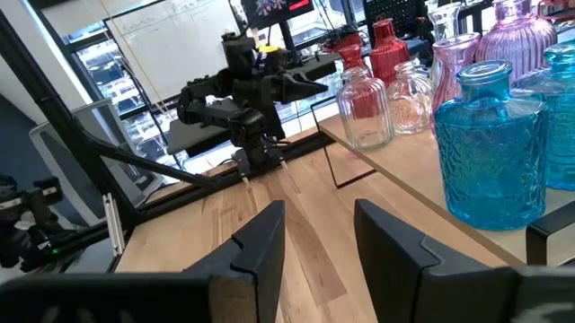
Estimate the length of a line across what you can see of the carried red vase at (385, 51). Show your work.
Real span ≈ 5.7 cm
Edge pixels: (369, 55), (407, 48)
Span in the image = √((407 − 369)² + (55 − 48)²) = 39 px
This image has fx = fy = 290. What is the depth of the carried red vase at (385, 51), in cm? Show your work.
Distance from the camera = focal length × real span ÷ span in the image = 290 × 5.7 ÷ 39 = 42.4 cm
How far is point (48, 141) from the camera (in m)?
1.467
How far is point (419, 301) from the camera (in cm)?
6.2
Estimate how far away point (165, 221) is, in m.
0.712
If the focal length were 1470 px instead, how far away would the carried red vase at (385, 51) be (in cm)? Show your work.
Distance from the camera = focal length × real span ÷ span in the image = 1470 × 5.7 ÷ 39 = 214.8 cm
